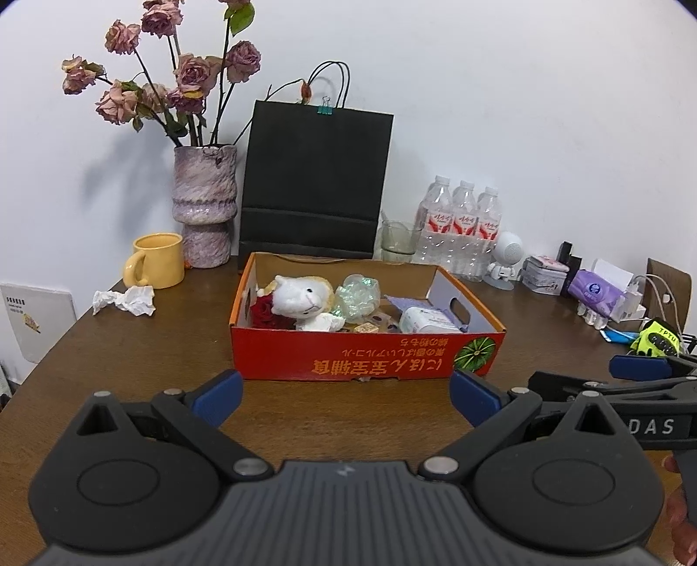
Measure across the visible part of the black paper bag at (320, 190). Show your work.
Actual size ≈ 25.0 cm
Opposite edges: (243, 182), (382, 198)
Size in the image = √((382 - 243)² + (198 - 182)²) = 140 px
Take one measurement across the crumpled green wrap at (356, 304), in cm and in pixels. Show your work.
Actual size ≈ 7.3 cm
Opposite edges: (354, 324), (360, 274)
Size in the image = √((360 - 354)² + (324 - 274)²) = 50 px
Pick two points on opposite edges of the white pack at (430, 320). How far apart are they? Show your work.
Actual size ≈ 6.7 cm
Opposite edges: (400, 320), (450, 320)
Size in the image = 450 - 400 = 50 px
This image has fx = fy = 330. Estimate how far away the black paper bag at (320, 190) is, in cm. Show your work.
Depth = focal length · actual size / size in the image = 330 · 25.0 / 140 = 58.9 cm
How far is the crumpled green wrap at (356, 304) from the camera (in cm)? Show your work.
Depth = focal length · actual size / size in the image = 330 · 7.3 / 50 = 48.2 cm
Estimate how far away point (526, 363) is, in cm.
44.2
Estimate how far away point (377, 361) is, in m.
0.36
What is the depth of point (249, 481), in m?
0.06
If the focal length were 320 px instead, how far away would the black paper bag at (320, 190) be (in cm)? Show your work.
Depth = focal length · actual size / size in the image = 320 · 25.0 / 140 = 57.1 cm
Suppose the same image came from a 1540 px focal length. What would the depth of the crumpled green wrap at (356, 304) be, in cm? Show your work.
Depth = focal length · actual size / size in the image = 1540 · 7.3 / 50 = 224.8 cm
